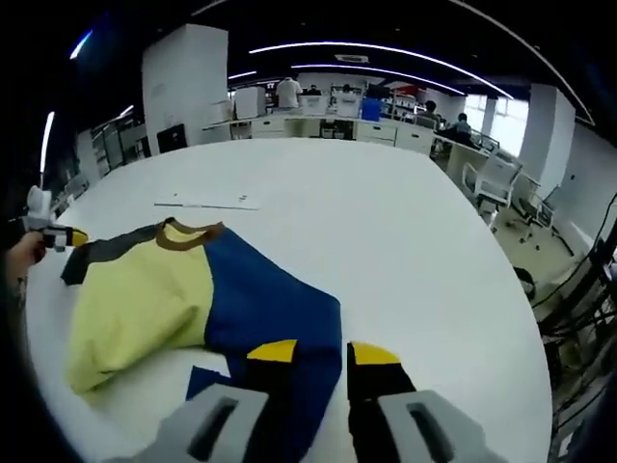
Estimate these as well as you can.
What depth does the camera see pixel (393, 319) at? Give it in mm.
~174 mm

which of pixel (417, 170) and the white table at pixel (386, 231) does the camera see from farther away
pixel (417, 170)

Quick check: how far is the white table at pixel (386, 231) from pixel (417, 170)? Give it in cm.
~36.4 cm

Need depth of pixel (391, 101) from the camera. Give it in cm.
~415.4 cm

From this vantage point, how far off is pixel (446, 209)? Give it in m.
~0.338 m

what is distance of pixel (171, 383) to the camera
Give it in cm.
~11.2 cm

